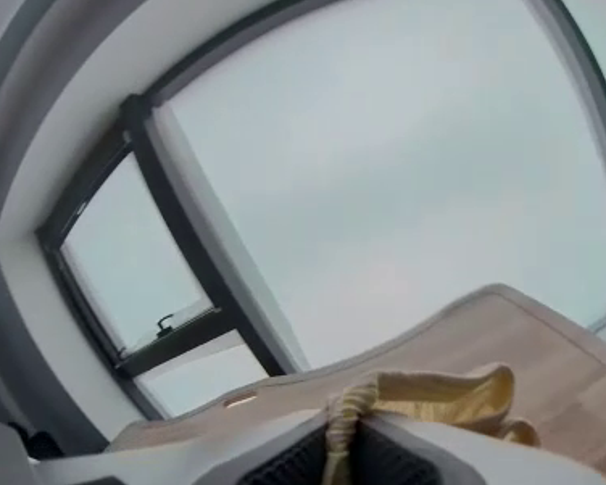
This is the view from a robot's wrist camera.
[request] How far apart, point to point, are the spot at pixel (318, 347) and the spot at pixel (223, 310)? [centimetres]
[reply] Straight-line distance, the spot at pixel (318, 347) to the spot at pixel (223, 310): 39.0 centimetres.
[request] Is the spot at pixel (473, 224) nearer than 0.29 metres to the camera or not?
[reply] no
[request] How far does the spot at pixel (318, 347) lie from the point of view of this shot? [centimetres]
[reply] The spot at pixel (318, 347) lies at roughly 89.2 centimetres from the camera.
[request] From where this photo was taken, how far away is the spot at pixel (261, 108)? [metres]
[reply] Seen from the camera, the spot at pixel (261, 108) lies at a depth of 0.813 metres.
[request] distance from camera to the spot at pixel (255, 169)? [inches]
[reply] The distance from the camera to the spot at pixel (255, 169) is 33.2 inches.
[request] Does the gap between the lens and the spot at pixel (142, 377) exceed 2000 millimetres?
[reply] no
